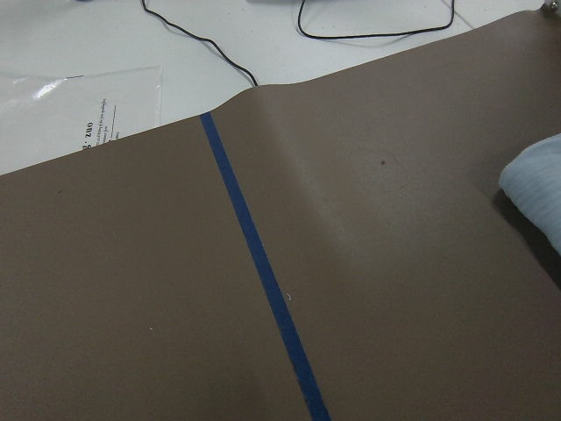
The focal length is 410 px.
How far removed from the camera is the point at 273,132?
1.162 feet

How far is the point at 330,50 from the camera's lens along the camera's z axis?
1.885 ft

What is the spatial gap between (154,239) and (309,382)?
0.501 feet

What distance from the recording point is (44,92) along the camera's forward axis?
1.851 feet

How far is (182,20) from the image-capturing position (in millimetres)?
638

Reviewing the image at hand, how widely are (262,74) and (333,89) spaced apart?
206mm

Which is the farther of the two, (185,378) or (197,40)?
(197,40)

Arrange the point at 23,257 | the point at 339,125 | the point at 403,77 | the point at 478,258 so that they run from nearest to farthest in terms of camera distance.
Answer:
the point at 478,258
the point at 23,257
the point at 339,125
the point at 403,77

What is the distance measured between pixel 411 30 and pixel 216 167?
1.359 feet

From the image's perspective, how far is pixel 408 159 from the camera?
1.083 feet

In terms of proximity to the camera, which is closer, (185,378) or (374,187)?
(185,378)

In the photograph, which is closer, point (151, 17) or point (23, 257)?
point (23, 257)

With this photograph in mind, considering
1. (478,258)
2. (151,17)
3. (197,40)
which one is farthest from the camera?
(151,17)

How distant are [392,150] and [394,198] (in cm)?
4.8

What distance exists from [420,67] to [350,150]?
124 millimetres

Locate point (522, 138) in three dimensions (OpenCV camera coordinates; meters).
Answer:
(0.199, -0.061, 0.334)

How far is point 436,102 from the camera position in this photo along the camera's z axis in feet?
1.187

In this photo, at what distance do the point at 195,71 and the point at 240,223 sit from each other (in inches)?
13.60

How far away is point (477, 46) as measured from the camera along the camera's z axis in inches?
15.63

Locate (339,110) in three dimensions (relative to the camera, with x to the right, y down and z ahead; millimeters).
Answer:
(52, -92, 365)

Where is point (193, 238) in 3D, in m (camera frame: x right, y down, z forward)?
(-0.066, 0.019, 0.305)

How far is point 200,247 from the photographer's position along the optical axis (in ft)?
0.985

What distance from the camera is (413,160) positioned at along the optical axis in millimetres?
329
